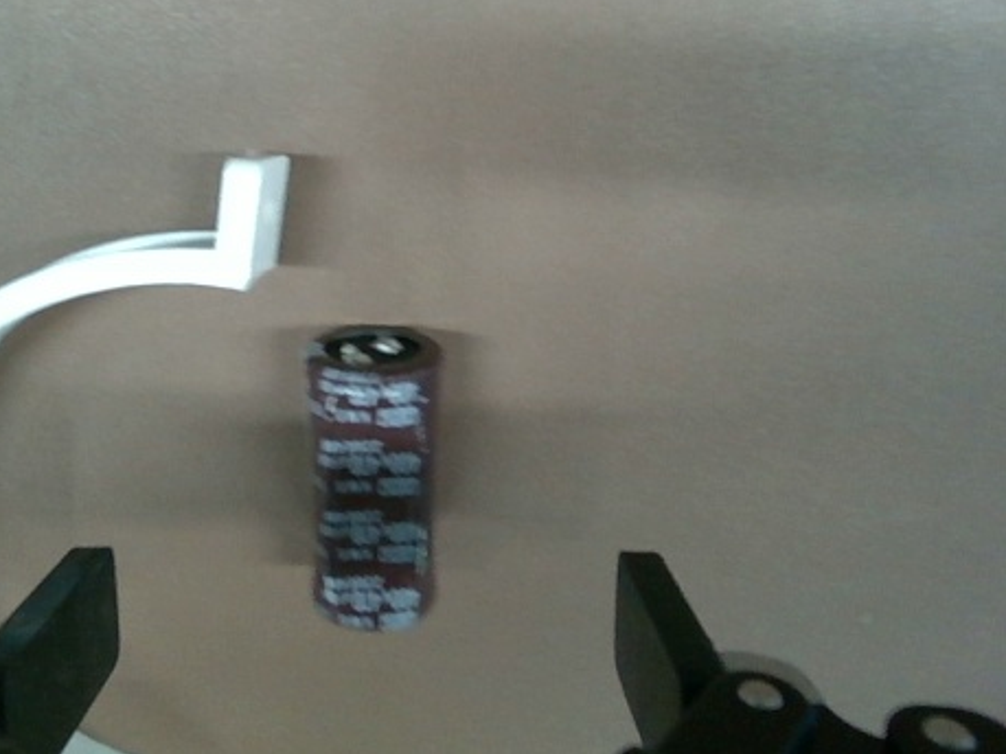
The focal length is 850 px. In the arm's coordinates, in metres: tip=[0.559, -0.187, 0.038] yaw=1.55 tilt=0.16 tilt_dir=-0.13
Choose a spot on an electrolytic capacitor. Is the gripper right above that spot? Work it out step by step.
Electrolytic capacitor: at (373, 476)
Where the gripper would land: (372, 548)
Error right in the image ≈ 0.002 m
Error up in the image ≈ 0.017 m
Image right, in the arm's axes = (cos(yaw), sin(yaw)) = (cos(1.55), sin(1.55)) = (0.021, 1.000)
Image up, in the arm's axes = (-sin(yaw), cos(yaw)) = (-1.000, 0.021)
Move = error right × image right + error up × image up = 0.002 × (0.021, 1.000) + 0.017 × (-1.000, 0.021) = (-0.017, 0.002) m
New position = tip + move = (0.559, -0.187) + (-0.017, 0.002) = (0.542, -0.185) m
Distance to move = √((-0.017)² + 0.002²) = 0.017 m
Lined up (within 0.02 m)? 0.017 < 0.02, so yes
